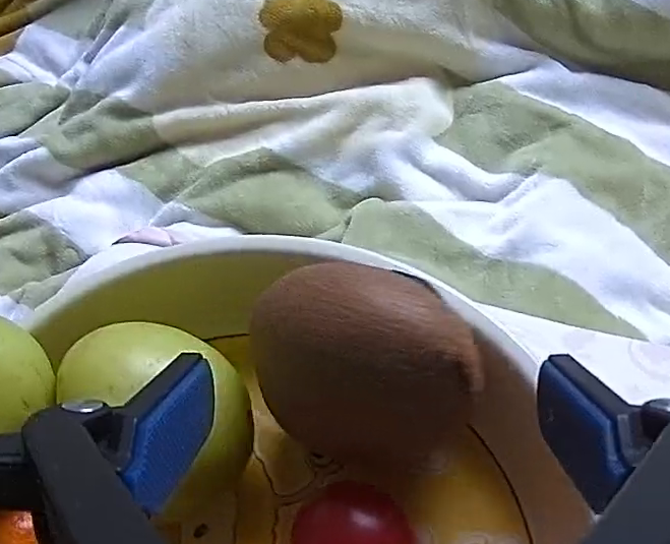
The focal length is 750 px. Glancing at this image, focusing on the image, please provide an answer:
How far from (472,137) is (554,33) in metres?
0.104

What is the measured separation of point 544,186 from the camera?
444mm

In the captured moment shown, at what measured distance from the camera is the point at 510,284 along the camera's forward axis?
0.407m

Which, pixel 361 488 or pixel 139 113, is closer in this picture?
pixel 361 488

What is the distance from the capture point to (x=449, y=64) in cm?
52.1

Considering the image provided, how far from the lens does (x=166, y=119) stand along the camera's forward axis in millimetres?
553

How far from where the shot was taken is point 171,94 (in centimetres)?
55.2

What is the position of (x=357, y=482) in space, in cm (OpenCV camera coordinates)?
(0.5, 5.2, 18.2)

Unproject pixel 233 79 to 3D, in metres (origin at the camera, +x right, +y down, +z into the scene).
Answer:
(-0.076, -0.142, 0.547)

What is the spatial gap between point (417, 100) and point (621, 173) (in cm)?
15.2

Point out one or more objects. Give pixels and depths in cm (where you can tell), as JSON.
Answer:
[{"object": "brown kiwi", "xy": [365, 377]}, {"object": "cream bowl", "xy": [156, 276], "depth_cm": 21.6}]

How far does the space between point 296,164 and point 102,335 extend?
34.9 centimetres

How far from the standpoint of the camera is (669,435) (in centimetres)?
8.8

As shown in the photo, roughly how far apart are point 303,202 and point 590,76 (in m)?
0.221

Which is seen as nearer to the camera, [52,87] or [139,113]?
[139,113]

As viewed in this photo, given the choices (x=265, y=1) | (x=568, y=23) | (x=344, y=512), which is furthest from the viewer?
(x=265, y=1)

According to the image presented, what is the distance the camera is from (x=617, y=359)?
0.222m

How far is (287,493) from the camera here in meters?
0.202
